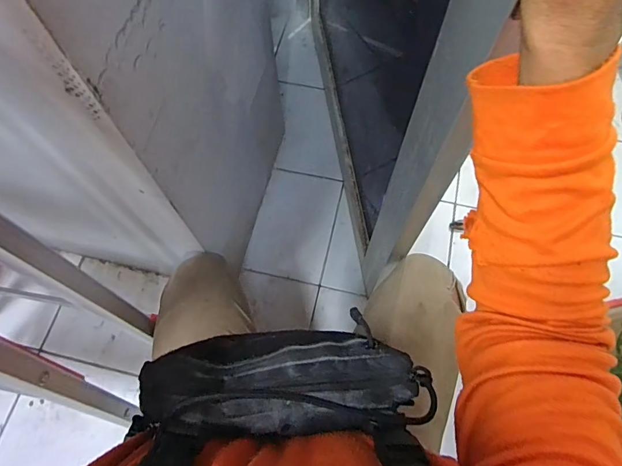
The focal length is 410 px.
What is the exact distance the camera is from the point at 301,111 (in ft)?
3.97

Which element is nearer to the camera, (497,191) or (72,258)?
(497,191)

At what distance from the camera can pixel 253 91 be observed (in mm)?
836

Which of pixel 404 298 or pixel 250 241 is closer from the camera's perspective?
pixel 404 298

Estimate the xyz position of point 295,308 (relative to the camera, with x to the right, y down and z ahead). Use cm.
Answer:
(-3.8, 18.1, 98.9)

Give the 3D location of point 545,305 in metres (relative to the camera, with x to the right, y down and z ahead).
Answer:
(0.172, 0.053, 0.304)

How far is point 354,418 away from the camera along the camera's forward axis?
1.145 feet

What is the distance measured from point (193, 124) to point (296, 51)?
810 millimetres

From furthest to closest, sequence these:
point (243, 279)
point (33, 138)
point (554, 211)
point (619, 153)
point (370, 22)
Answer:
point (370, 22), point (619, 153), point (243, 279), point (33, 138), point (554, 211)

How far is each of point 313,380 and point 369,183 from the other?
2.385 feet

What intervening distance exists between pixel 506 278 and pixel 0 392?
1054mm

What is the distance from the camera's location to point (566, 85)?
0.746ft

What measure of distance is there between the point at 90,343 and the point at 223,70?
68.0 cm

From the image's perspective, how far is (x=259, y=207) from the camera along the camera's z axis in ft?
3.54

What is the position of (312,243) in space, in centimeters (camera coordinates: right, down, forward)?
(0.4, 2.7, 104.9)

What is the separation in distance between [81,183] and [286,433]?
1.593 ft

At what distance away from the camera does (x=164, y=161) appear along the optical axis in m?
0.54

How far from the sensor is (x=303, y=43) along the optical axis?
1.31 metres

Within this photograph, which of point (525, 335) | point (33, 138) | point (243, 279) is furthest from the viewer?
point (243, 279)

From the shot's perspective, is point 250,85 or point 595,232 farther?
point 250,85

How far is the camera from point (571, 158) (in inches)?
9.88

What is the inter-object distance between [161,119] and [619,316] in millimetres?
727

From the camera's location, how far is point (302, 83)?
1243mm
